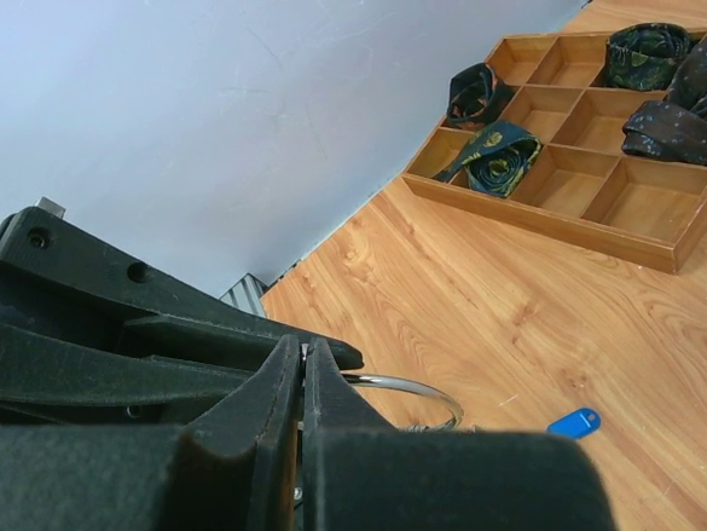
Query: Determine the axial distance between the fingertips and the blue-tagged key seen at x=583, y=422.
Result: Approx. 10.0 centimetres
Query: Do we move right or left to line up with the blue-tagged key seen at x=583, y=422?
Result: Right
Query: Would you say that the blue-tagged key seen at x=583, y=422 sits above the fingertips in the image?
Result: No
